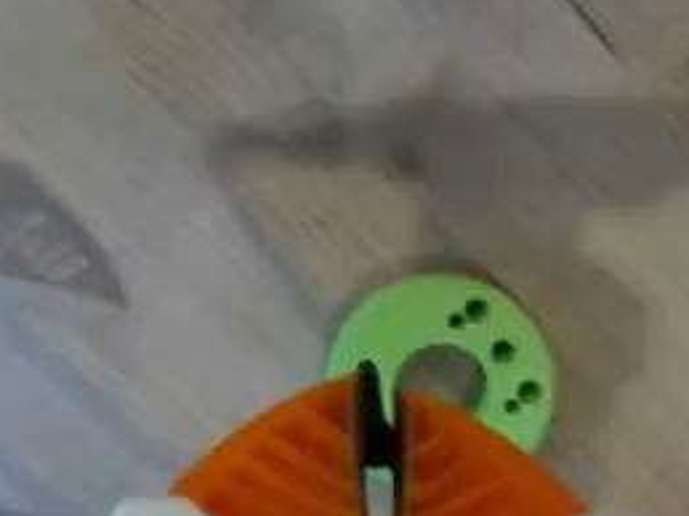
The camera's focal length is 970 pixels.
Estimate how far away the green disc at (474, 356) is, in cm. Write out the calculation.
Physical span ≈ 8.4 cm
Opposite edges: (346, 317), (554, 381)
Span in the image = √((554 - 346)² + (381 - 317)²) = 218 px
Depth = focal length × physical span / span in the image = 970 × 8.4 / 218 = 37.4 cm
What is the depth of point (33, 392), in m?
0.398
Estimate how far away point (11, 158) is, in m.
0.374
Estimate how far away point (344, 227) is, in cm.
38.2
